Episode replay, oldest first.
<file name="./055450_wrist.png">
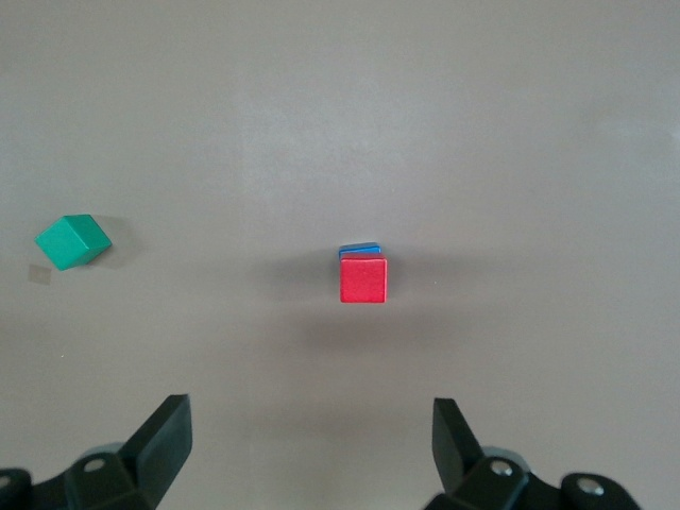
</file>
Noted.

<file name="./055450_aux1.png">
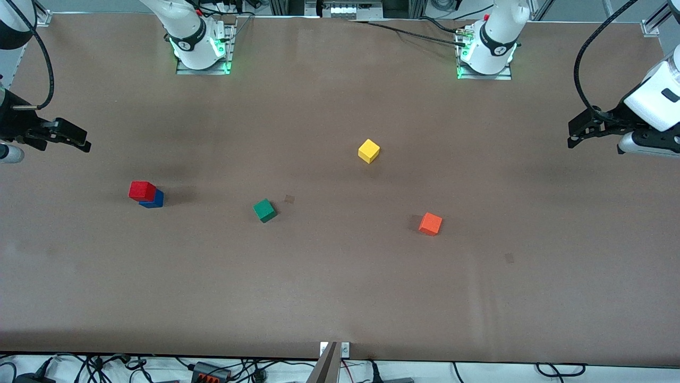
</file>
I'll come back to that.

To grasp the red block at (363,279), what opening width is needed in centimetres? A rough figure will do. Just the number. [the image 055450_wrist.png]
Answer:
5
